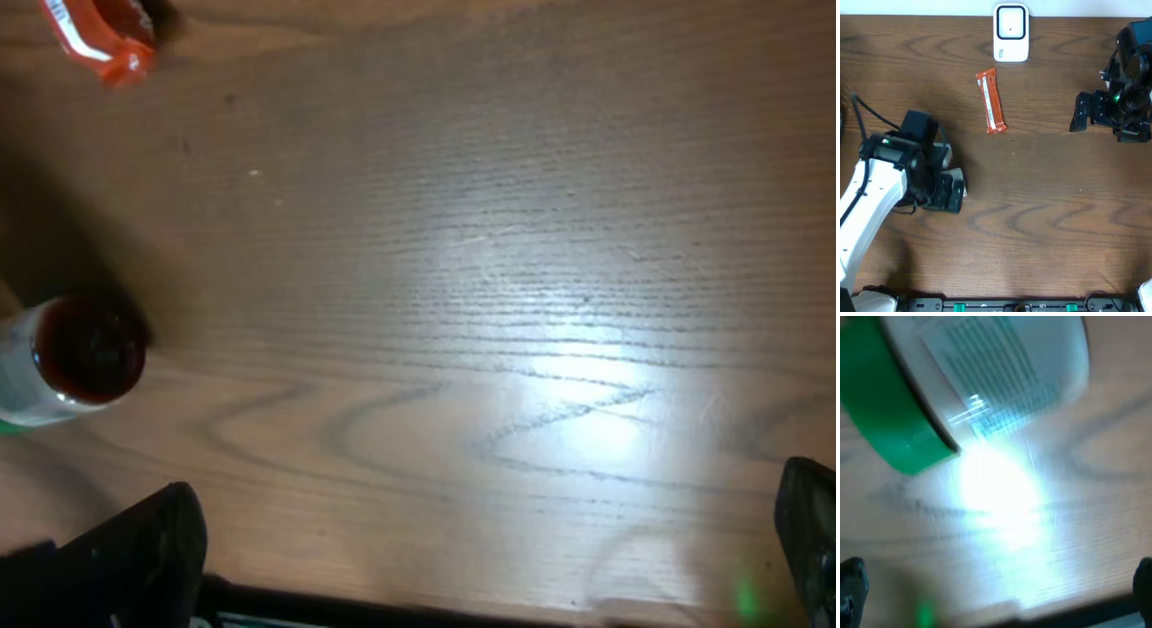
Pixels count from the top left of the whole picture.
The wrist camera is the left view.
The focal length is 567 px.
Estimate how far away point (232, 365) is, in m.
0.345
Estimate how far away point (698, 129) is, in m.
0.224
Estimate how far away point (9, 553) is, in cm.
52.7
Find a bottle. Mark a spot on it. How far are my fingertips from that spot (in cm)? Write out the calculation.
Where the fingertips would meet: pixel (474, 519), depth ≈ 9.5 cm
Bottle: pixel (28, 365), depth ≈ 29.0 cm
Forward = object depth - fingertip depth = 29.0 - 9.5 = 19.5 cm
Right of the fingertips ≈ -23.1 cm
Down from the fingertips ≈ -0.7 cm
Distance = √(forward² + right² + down²) = √(19.5² + (-23.1)² + (-0.7)²) = 30.2 cm
